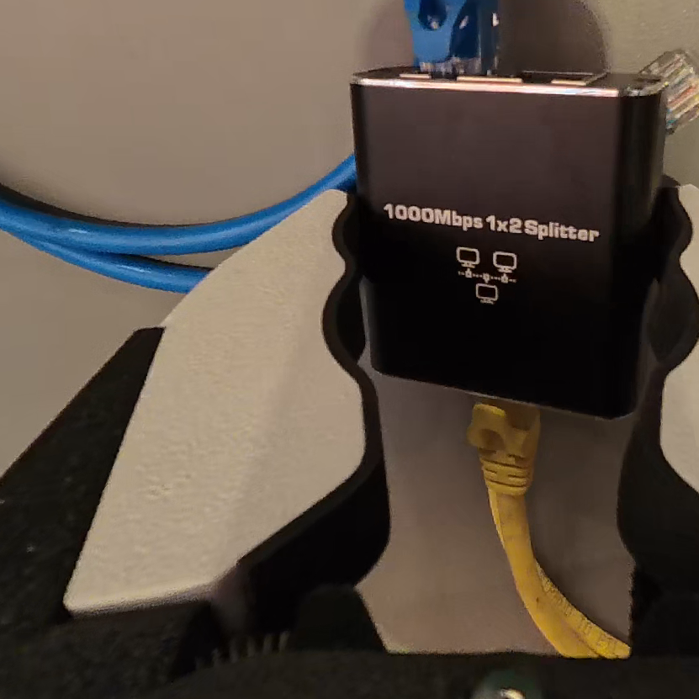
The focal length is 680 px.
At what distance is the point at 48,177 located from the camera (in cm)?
16.8

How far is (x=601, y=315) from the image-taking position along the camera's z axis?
10.5 cm

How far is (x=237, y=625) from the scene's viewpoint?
7.2cm

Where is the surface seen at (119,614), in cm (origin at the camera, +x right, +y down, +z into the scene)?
(-1.8, 2.2, 7.0)

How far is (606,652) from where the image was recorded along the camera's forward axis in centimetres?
19.4

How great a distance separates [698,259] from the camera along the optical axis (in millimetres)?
94

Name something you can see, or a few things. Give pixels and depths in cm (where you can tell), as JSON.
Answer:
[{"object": "switch", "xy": [500, 219], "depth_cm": 10.7}, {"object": "clear plug", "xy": [683, 87]}]

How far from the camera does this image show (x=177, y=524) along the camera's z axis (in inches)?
2.98

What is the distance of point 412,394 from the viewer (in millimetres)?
172

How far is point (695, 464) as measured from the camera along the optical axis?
2.70 inches
